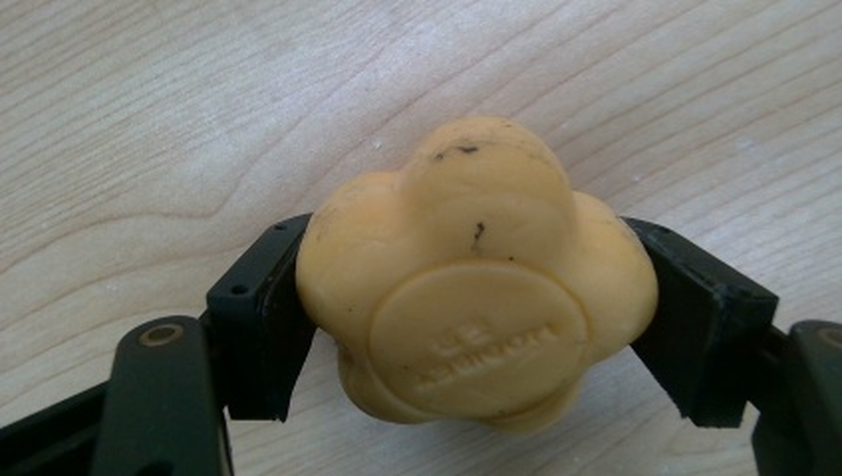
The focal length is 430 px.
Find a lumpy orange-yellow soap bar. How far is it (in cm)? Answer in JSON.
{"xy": [477, 286], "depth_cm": 6.4}
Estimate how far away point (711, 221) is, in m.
0.11
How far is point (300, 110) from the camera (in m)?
0.10
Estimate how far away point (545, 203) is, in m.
0.06
